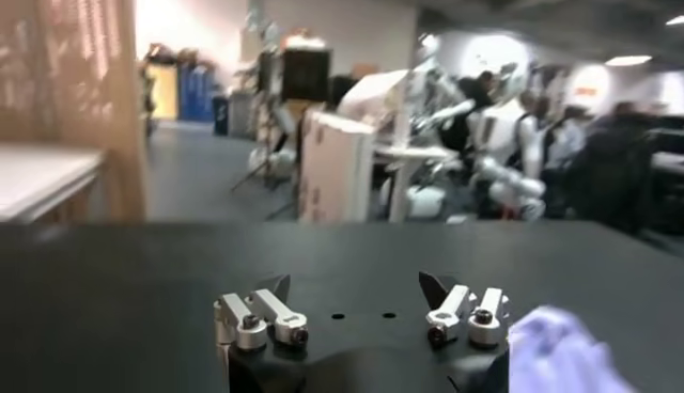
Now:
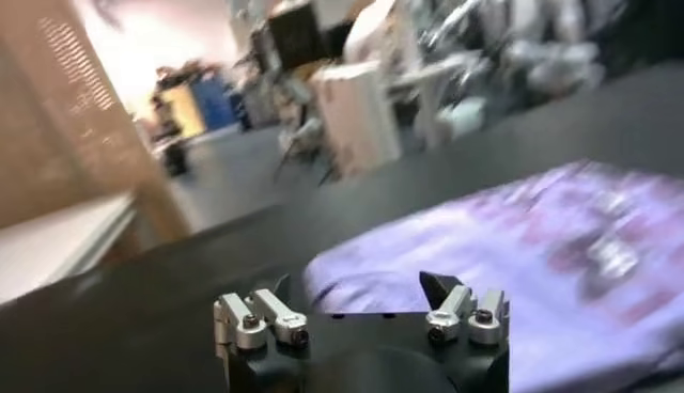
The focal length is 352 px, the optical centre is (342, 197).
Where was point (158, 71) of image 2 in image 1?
[152, 45]
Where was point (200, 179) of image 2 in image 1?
[158, 164]
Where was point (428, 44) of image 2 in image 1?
[415, 127]
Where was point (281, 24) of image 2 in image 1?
[293, 57]
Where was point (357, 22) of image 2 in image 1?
[360, 83]
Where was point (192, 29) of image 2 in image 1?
[206, 23]
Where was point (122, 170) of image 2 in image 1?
[99, 131]
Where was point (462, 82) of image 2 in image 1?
[433, 171]
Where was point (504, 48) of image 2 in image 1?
[478, 157]
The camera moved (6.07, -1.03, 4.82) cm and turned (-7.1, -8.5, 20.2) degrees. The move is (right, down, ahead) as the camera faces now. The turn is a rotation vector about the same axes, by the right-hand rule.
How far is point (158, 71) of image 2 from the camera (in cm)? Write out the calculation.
Match in image 1: (152, 45)
Lens distortion: small
With the camera's turn undone = (152, 45) rotated by (7.1, 8.5, -20.2) degrees = (161, 71)
Parallax in x = 161 - 158 = 3 px, too small to triangulate
Depth by eye ≈ 572.7 cm
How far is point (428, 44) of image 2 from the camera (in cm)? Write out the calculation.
Match in image 1: (415, 127)
Lens distortion: small
With the camera's turn undone = (415, 127) rotated by (7.1, 8.5, -20.2) degrees = (435, 45)
Parallax in x = 435 - 428 = 7 px, too small to triangulate
Depth by eye ≈ 251.1 cm
